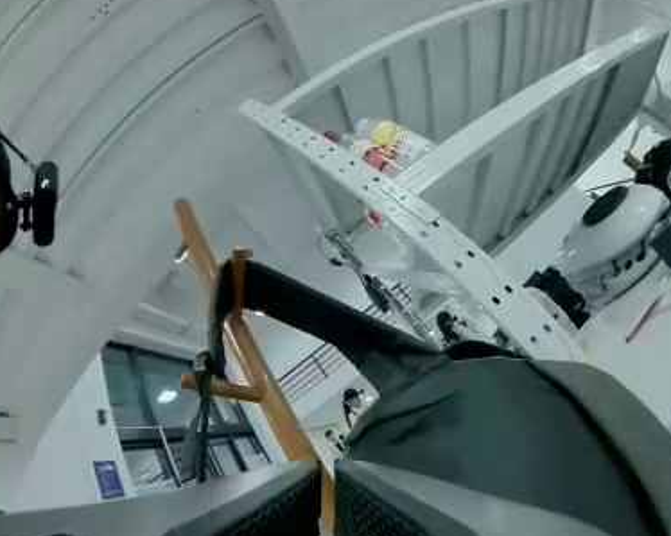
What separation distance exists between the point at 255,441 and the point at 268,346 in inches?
99.41

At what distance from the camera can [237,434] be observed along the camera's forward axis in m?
4.697

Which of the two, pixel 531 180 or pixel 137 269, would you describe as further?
pixel 137 269

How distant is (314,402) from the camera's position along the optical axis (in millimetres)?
5990

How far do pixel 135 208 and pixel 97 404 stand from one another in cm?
279.4

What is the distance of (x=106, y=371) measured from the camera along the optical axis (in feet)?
10.533

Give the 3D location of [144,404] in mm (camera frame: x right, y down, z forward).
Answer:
(-3106, 2081, 3384)

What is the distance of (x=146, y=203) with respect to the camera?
4.721ft

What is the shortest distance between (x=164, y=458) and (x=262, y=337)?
4177 millimetres

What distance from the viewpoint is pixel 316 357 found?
21.095ft

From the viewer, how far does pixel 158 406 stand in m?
3.610

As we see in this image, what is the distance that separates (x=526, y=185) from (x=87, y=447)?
4040mm

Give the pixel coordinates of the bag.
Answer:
(560,434)

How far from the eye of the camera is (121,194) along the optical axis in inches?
51.67

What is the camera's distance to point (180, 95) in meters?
1.237

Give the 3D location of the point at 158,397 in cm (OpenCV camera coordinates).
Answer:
(-308.6, 213.0, 376.3)

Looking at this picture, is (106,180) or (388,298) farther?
(106,180)

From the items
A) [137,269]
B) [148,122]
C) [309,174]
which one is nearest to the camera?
[309,174]
